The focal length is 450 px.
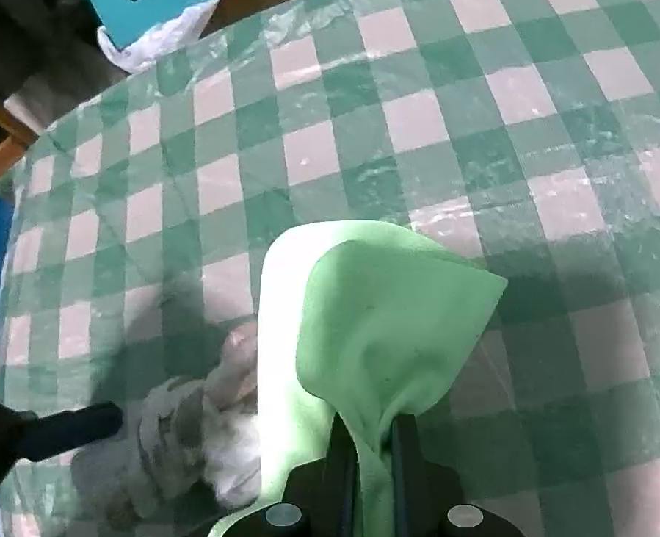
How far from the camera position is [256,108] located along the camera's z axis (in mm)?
270

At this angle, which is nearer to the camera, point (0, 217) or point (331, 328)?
point (331, 328)

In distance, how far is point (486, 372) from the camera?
0.177 m

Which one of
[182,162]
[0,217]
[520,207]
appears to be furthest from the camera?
[0,217]

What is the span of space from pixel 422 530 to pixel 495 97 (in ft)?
0.709

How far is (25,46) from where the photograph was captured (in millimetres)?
498

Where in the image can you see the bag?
(193, 435)

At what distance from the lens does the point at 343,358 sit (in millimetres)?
126

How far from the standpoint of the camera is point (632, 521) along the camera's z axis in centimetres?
12.6

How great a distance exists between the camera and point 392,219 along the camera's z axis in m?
0.219

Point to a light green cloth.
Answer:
(384,325)

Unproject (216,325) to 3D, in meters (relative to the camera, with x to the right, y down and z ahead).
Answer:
(-0.060, 0.029, 0.232)

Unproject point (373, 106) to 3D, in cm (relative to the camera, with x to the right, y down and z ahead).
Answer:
(2.3, -9.1, 24.3)

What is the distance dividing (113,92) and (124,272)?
15.7 centimetres

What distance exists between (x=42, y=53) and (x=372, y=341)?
2.226 ft

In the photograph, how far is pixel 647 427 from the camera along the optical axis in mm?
140

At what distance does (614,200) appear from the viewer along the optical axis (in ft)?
0.589

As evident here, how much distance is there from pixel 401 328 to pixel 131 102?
28.8cm

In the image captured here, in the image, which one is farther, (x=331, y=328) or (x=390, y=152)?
(x=390, y=152)
